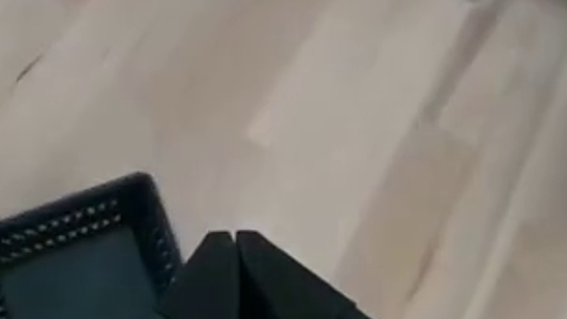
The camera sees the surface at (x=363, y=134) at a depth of 42.8 cm.
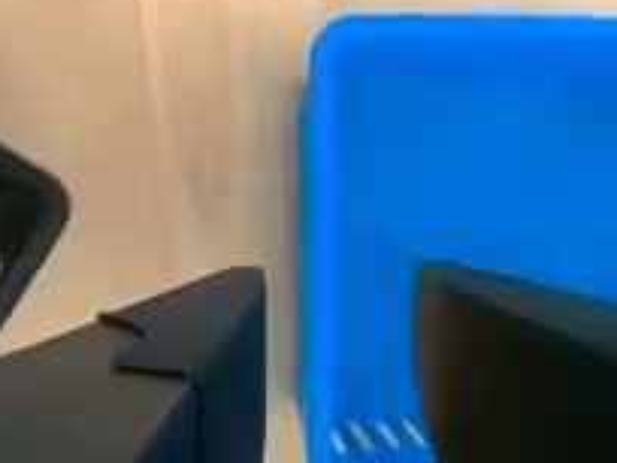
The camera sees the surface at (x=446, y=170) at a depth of 27.0 cm.
